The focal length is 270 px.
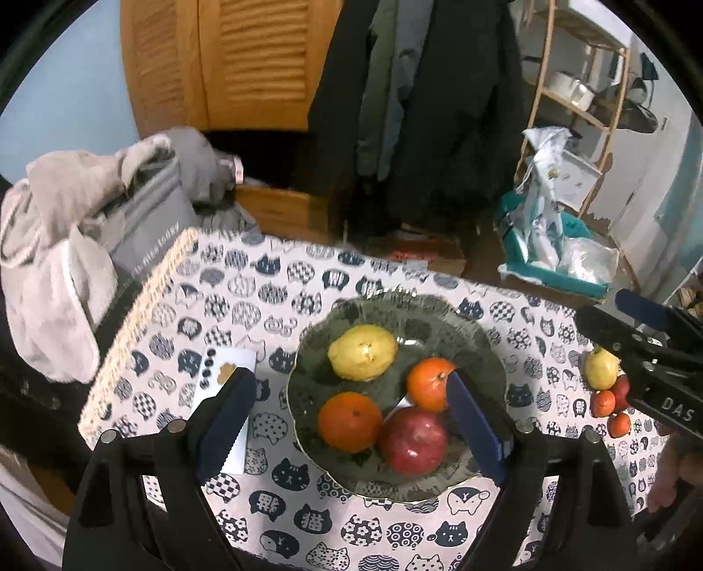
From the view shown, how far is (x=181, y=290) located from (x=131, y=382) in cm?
16.0

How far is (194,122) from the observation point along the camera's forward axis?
58.8 centimetres

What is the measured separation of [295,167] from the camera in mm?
787

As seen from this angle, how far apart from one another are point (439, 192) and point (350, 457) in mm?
596

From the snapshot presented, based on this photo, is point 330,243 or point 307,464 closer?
point 307,464

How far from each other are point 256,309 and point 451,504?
1.160ft

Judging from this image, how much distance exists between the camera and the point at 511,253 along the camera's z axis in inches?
20.31

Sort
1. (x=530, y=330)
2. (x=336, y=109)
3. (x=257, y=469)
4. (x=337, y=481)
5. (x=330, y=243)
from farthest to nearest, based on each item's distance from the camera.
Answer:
(x=330, y=243)
(x=336, y=109)
(x=530, y=330)
(x=257, y=469)
(x=337, y=481)

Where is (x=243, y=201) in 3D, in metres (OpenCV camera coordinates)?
(-0.352, -0.316, 0.809)

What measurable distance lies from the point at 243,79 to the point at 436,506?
90.2cm

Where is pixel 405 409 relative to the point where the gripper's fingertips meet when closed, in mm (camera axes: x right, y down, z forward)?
(56, 78, 119)

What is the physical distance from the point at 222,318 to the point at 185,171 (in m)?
0.446

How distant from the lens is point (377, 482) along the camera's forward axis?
0.795ft

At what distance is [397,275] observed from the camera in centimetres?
39.1

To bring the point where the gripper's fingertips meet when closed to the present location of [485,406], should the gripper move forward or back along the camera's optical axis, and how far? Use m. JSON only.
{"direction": "back", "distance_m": 0.051}

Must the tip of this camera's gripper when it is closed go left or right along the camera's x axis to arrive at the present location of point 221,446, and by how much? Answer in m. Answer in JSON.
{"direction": "left", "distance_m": 0.044}

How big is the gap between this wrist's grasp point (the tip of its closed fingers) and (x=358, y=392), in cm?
19.8

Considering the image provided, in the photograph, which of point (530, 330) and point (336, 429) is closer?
point (336, 429)

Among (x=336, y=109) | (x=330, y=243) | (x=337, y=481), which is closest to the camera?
(x=337, y=481)

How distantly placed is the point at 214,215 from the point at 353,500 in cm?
76.5

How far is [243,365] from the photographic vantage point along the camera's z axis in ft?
1.020

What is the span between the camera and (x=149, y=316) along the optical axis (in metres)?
0.320

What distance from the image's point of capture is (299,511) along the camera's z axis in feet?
0.693

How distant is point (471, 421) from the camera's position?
8.2 centimetres

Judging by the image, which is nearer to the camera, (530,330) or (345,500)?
(345,500)

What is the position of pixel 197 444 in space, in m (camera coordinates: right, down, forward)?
(-0.046, 0.045, 0.063)

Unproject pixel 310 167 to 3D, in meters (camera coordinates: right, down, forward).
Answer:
(-0.092, -0.302, 0.577)
